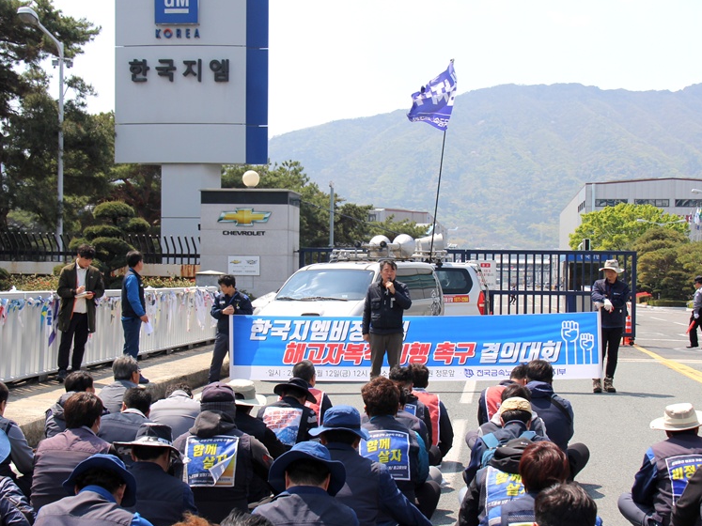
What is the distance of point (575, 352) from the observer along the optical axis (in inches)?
529

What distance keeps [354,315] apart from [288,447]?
7.63 metres

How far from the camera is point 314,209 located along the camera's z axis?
58213mm

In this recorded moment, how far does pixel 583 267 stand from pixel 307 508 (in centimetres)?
1853

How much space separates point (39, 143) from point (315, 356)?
20.4 meters

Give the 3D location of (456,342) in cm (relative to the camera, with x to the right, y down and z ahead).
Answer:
(167, 126, 1343)

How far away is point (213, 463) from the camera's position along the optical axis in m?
5.45

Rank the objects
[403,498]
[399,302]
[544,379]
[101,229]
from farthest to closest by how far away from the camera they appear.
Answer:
[101,229] > [399,302] > [544,379] > [403,498]

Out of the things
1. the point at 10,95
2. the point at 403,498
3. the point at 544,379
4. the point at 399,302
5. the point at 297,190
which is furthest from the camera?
the point at 297,190

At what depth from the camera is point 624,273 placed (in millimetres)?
23628

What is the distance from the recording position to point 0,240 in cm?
3013

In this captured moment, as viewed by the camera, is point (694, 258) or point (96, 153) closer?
point (96, 153)

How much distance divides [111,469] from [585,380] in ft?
39.8

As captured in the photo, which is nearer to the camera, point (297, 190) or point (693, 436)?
point (693, 436)

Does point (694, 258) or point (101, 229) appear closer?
point (101, 229)

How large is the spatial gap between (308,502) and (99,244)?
77.0ft

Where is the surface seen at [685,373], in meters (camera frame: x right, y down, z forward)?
(6.22, 2.05, 15.65)

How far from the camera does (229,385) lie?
23.0 feet

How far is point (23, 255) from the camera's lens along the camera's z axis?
29.2m

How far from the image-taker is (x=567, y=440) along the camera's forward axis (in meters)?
7.20

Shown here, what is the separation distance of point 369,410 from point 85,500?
2.50m

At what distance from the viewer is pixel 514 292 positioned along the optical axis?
70.5 ft

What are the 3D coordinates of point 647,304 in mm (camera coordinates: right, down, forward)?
(25548, 3599, 72634)
